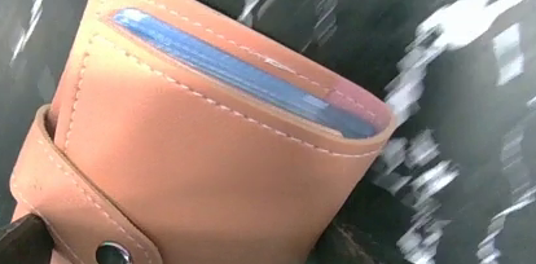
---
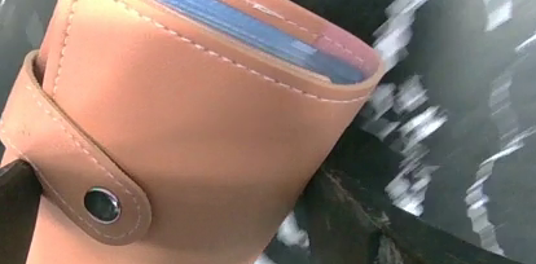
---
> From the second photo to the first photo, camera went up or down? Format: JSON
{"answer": "up"}
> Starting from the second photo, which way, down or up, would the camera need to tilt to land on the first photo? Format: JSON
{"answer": "up"}
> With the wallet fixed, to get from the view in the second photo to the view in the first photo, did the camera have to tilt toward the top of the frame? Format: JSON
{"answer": "yes"}
